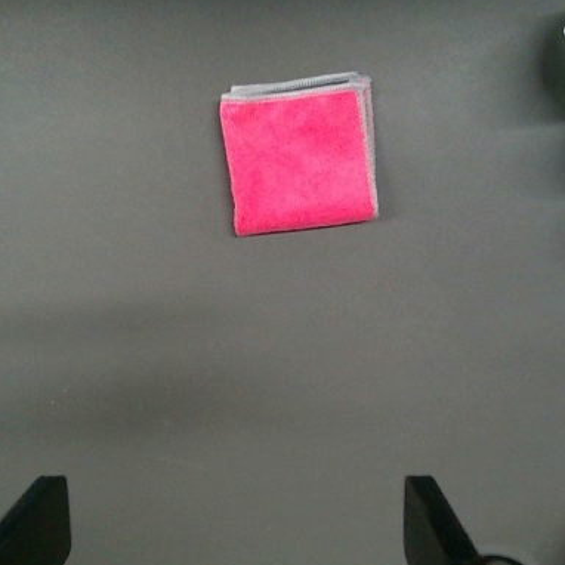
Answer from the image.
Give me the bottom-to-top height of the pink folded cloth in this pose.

Approx. 1.9 cm

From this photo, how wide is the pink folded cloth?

Approx. 11.8 cm

